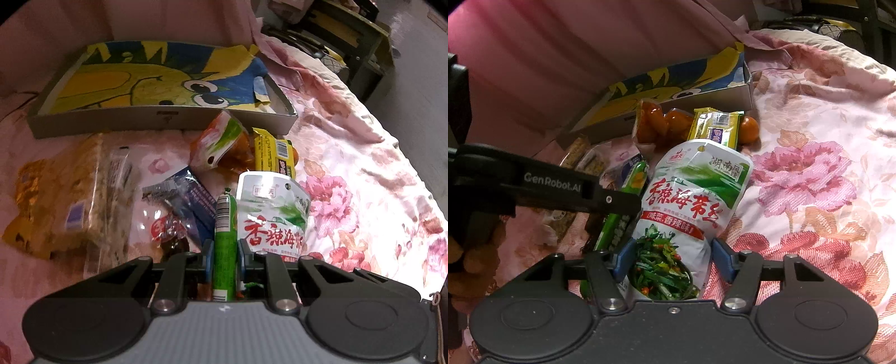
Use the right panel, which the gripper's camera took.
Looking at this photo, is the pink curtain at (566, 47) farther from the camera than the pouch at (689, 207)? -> yes
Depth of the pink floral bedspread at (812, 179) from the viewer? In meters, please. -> That's 0.162 meters.
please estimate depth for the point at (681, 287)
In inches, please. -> 4.6 inches from the camera.
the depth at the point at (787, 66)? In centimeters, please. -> I'd say 29.2 centimeters.
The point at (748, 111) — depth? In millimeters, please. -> The camera is 243 millimeters from the point at (748, 111).
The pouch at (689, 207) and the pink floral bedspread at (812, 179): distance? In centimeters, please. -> Best guess: 12.2 centimeters.
